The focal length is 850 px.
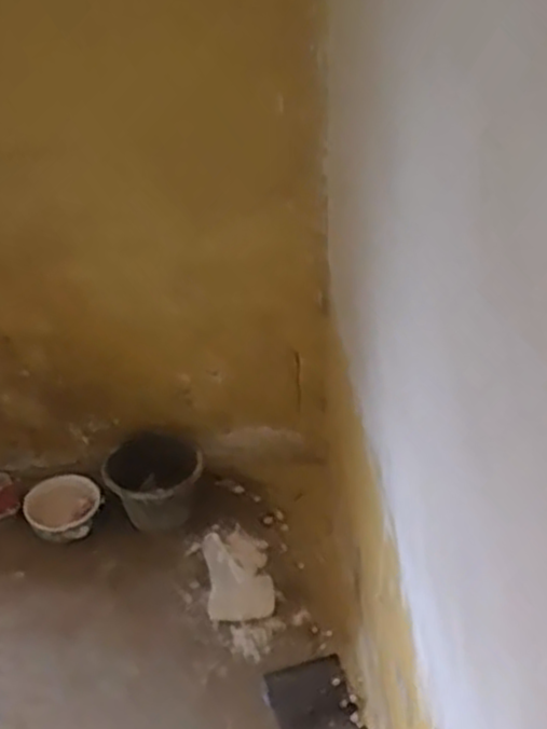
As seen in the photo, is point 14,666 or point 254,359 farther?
point 254,359

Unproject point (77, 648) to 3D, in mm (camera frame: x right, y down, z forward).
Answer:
(-441, 639, 1859)

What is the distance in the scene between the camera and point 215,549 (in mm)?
1890

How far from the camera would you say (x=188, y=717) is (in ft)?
5.59

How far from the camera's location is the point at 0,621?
192.2cm

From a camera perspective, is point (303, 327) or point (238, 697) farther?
point (303, 327)

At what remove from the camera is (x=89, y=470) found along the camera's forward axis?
237.2 cm

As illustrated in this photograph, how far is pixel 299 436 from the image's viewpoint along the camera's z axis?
2.23m

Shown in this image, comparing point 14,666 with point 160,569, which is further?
point 160,569

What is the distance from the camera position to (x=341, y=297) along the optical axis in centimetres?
190.4

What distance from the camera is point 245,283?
2152 millimetres

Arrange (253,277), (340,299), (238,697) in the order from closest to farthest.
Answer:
(238,697) < (340,299) < (253,277)

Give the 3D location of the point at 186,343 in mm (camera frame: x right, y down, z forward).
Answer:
(-226, -54, 2180)

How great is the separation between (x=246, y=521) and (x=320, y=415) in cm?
33.7

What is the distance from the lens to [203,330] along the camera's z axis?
2.18m

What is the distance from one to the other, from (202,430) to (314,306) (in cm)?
44.3

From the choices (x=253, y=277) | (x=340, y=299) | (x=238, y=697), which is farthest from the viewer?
(x=253, y=277)

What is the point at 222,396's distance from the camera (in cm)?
223.2

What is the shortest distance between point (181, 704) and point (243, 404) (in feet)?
2.61

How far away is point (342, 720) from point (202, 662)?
33.0cm

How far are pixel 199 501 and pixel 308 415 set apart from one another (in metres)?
0.36

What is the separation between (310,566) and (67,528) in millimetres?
618

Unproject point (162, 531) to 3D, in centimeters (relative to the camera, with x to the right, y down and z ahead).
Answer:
(-28.0, 41.9, 210.2)
